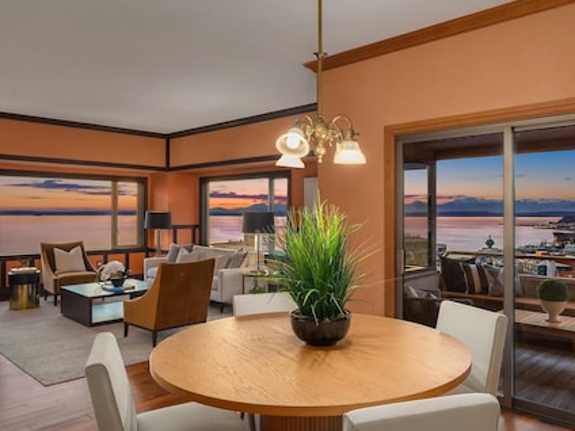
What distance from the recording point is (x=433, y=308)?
366cm

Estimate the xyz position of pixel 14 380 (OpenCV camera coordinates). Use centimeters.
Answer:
(-217, 131, 382)

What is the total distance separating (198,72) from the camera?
4.66 meters

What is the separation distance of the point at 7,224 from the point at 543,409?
763 cm

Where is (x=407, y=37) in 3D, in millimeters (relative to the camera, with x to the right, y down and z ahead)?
(895, -1323, 3560)

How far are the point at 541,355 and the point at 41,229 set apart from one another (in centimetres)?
749

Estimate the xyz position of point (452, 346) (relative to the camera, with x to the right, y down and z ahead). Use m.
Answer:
(0.72, 0.57, 2.03)

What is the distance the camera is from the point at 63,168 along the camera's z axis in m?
7.87

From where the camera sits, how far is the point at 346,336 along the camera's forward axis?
2.21m

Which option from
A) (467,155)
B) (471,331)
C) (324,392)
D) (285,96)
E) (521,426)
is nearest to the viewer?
(324,392)

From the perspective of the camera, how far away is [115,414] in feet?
5.19

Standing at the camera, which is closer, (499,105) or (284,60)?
(499,105)

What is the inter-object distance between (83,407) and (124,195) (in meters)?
5.94

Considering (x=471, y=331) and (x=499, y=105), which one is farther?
(x=499, y=105)

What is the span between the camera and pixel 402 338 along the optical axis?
217 centimetres

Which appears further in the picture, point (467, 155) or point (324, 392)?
point (467, 155)

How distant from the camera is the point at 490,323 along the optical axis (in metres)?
2.21

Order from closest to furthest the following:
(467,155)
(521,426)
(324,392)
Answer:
(324,392)
(521,426)
(467,155)

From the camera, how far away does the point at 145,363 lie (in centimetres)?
426

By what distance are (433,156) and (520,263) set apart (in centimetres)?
101

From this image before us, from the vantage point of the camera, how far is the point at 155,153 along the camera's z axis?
8.20m

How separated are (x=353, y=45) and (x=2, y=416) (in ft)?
11.9

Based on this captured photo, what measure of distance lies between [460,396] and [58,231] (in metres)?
8.07
